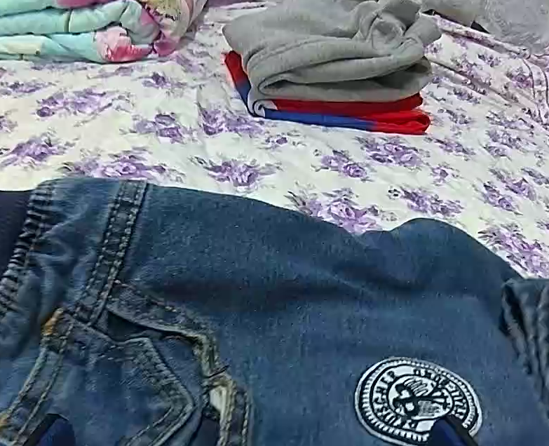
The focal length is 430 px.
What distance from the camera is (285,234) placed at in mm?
181

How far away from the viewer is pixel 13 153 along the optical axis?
26.6 cm

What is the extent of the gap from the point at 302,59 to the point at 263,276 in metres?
0.291

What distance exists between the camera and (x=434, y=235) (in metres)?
0.225

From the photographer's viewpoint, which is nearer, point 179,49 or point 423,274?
point 423,274

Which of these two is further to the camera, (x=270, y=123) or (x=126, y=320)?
(x=270, y=123)

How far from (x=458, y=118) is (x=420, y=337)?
498 millimetres

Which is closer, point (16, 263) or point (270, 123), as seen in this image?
point (16, 263)

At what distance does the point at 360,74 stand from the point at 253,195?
0.215m

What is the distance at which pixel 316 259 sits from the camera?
18.6 centimetres

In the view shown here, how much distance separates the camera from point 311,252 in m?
0.186

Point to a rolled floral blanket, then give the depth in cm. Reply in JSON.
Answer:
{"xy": [58, 10], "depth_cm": 44.8}

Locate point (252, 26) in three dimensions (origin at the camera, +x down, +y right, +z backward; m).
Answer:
(-0.214, -0.021, -0.435)

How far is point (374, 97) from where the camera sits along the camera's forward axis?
44.6cm

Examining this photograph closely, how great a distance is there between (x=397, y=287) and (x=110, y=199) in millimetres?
134

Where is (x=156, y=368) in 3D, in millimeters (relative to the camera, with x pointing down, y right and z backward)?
(45, -37, -125)

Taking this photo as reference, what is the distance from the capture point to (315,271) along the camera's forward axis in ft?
0.599

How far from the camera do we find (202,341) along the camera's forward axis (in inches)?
5.53
